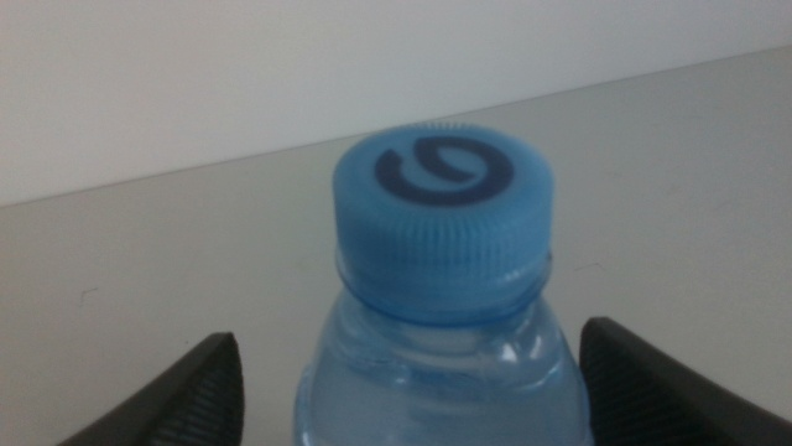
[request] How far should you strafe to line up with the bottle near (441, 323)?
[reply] Something like 1.9 centimetres to the right.
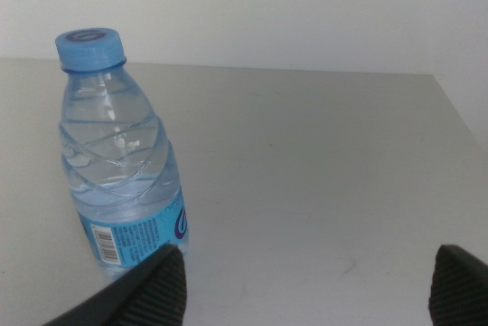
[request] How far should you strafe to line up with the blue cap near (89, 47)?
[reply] Something like 10.6 centimetres to the left.
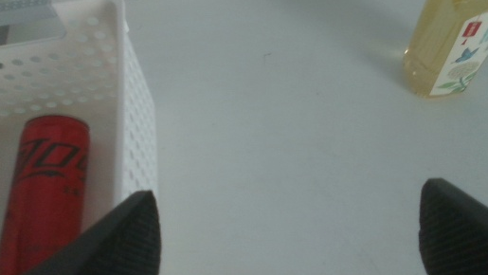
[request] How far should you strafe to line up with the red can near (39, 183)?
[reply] Something like 18.1 centimetres to the left.
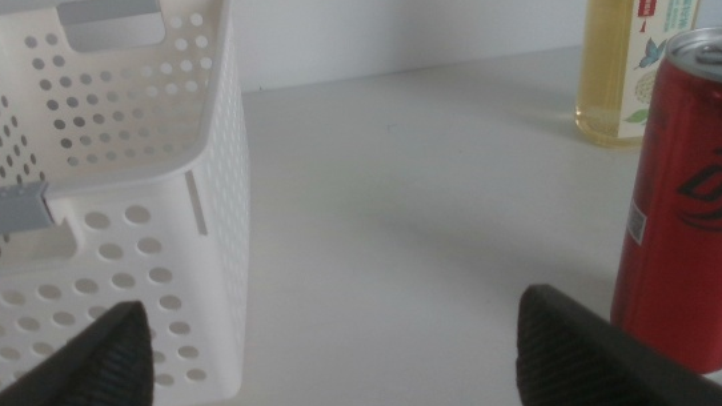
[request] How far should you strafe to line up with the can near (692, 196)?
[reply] Something like 13.9 centimetres to the right.
